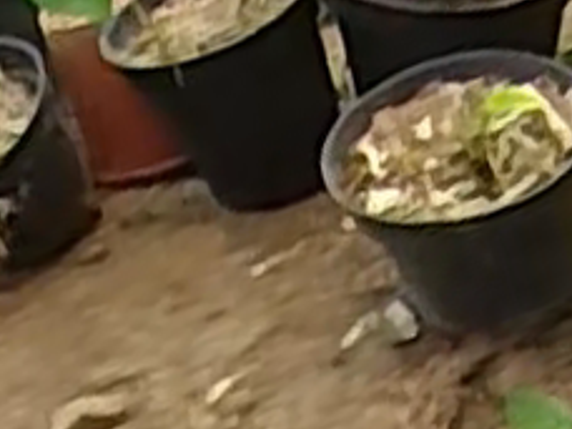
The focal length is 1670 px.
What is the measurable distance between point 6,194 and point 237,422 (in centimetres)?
21.8

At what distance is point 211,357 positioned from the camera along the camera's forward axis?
3.179 ft

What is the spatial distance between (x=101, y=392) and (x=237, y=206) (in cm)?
17.8

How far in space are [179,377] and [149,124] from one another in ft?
0.665

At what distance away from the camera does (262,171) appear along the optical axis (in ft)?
3.618

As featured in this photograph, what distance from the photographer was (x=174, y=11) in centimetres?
106.5

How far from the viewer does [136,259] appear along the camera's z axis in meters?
1.050

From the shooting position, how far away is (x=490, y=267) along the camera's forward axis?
2.811 feet

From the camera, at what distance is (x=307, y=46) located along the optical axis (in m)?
1.022

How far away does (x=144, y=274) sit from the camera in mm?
1028

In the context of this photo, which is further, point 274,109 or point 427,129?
point 274,109

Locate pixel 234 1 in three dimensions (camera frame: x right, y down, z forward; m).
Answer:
(-0.032, -0.132, 1.045)

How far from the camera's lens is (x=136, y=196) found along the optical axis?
43.70 inches

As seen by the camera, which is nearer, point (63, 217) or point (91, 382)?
point (91, 382)

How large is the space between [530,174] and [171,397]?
240 mm

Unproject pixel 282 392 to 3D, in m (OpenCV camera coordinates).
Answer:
(-0.002, 0.098, 0.923)

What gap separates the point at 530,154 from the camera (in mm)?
868

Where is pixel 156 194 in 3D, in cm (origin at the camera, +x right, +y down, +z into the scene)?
(-8.4, -1.3, 110.9)

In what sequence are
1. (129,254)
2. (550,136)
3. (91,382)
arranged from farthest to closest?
(129,254), (91,382), (550,136)

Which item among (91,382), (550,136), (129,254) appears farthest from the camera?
(129,254)

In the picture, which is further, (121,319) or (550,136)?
(121,319)

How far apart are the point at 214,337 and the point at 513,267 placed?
0.204 metres

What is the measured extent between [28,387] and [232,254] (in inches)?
5.65
